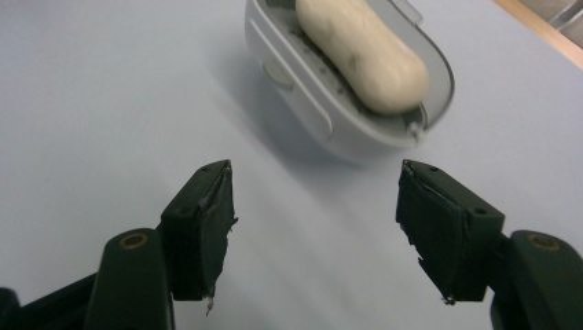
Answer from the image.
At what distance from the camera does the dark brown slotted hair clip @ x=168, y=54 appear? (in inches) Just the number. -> No dark brown slotted hair clip visible.
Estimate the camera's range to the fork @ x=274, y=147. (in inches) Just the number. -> No fork visible.
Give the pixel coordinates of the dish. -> x=323, y=113
